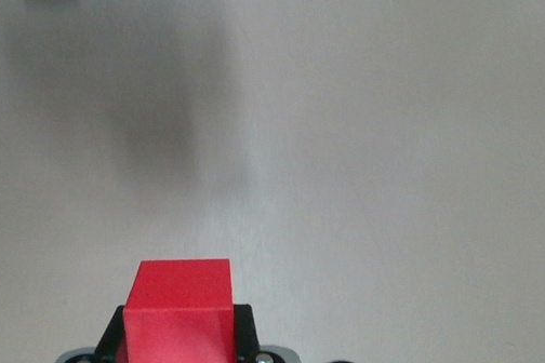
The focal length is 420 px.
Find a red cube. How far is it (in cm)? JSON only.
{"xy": [180, 325], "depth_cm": 12.5}
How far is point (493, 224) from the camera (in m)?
0.289
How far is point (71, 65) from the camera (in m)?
0.267
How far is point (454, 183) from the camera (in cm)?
28.4
